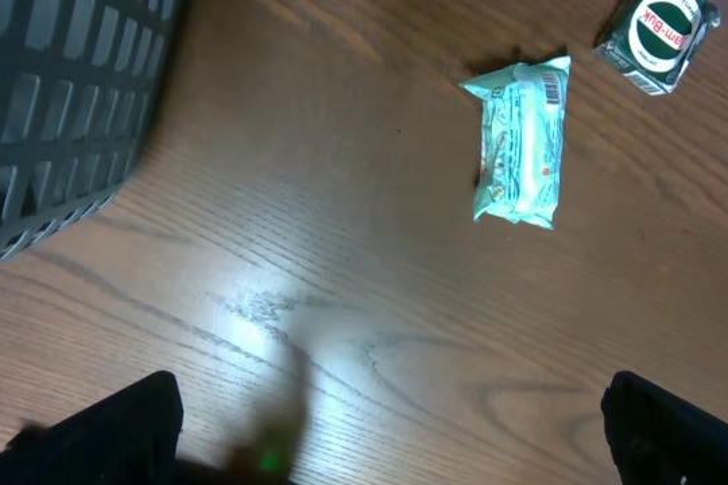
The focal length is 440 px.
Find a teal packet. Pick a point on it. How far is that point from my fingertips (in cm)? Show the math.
Where the fingertips would meet: pixel (385, 398), depth ≈ 9.5 cm
Teal packet: pixel (522, 92), depth ≈ 29.9 cm
Ahead = object depth - fingertip depth = 29.9 - 9.5 = 20.4 cm
Right of the fingertips ≈ 9.2 cm
Down from the fingertips ≈ -13.8 cm
Distance = √(ahead² + right² + down²) = √(20.4² + 9.2² + (-13.8)²) = 26.3 cm
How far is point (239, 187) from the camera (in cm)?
33.3
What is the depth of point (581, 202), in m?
0.357
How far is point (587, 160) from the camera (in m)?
0.349
